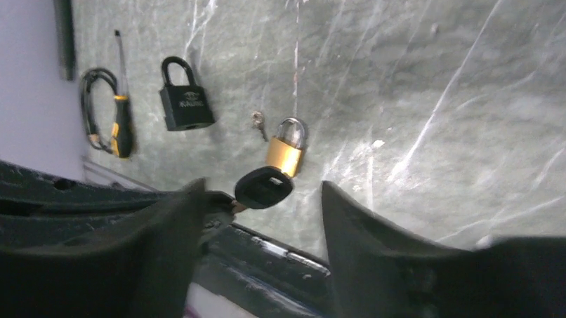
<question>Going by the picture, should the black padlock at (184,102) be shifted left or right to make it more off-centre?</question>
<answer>Left.</answer>
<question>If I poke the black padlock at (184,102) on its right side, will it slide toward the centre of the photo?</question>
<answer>No.</answer>
